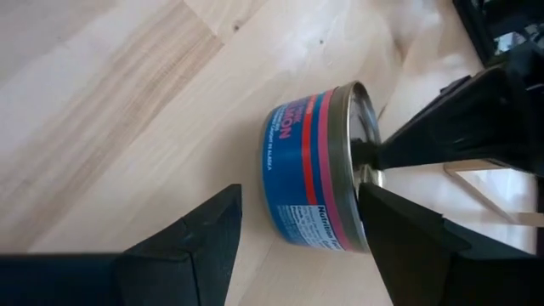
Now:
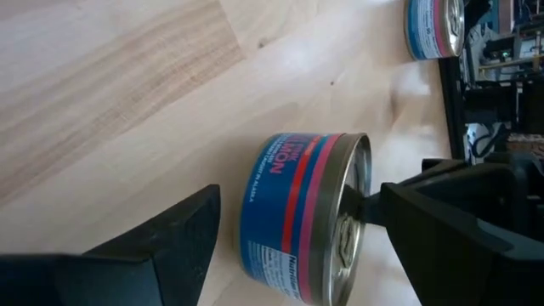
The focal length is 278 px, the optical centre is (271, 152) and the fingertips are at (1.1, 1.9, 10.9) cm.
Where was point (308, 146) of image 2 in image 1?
[308, 106]
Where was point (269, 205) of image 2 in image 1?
[286, 168]
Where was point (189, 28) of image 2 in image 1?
[165, 33]
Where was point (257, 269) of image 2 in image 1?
[293, 229]
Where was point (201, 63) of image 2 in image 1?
[185, 60]
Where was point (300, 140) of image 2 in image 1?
[299, 103]
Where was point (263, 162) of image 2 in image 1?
[272, 132]
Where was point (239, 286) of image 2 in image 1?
[277, 253]
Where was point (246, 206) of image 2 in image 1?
[267, 175]
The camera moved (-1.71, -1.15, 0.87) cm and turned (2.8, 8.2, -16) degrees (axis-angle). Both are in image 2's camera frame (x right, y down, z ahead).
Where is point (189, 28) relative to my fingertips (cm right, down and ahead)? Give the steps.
Match in image 1: (165, 33)
Lens distortion: small
Corrected for the turn = (165, 33) rotated by (-2.8, -8.2, 16) degrees = (158, 11)
Parallax in x = 158 - 189 = -31 px
Pixels from centre = 158 - 271 = -113 px
Depth = (focal length · move right - pixels from centre · move ahead) / parallax = (278 · (-1.71) - (-113) · 0.87) / (-31) = (-475.38 - (-98.31)) / (-31) = -377.07 / (-31) = 12.2 cm
Right of the camera = (x - centre x) · depth / focal length = (189 - 271) · 12.2 / 278 = -3.6 cm
Down from the camera = (y - centre y) · depth / focal length = (28 - 152) · 12.2 / 278 = -5.4 cm
Offset = (right, down, depth) - fingertips = (-3.6, -5.4, 12.2) - (1.1, 1.9, 10.9) = (-4.7, -7.3, 1.3) cm
Would closing now pinch that exact spot? no
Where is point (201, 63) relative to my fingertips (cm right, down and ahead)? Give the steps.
Match in image 1: (185, 60)
Lens distortion: small
Corrected for the turn = (185, 60) rotated by (-2.8, -8.2, 16) degrees = (170, 44)
Parallax in x = 170 - 201 = -31 px
Pixels from centre = 170 - 271 = -101 px
Depth = (focal length · move right - pixels from centre · move ahead) / parallax = (278 · (-1.71) - (-101) · 0.87) / (-31) = (-475.38 - (-87.87)) / (-31) = -387.51 / (-31) = 12.5 cm
Right of the camera = (x - centre x) · depth / focal length = (201 - 271) · 12.5 / 278 = -3.1 cm
Down from the camera = (y - centre y) · depth / focal length = (63 - 152) · 12.5 / 278 = -4.0 cm
Offset = (right, down, depth) - fingertips = (-3.1, -4.0, 12.5) - (1.1, 1.9, 10.9) = (-4.2, -5.9, 1.6) cm
Would closing now pinch that exact spot? no
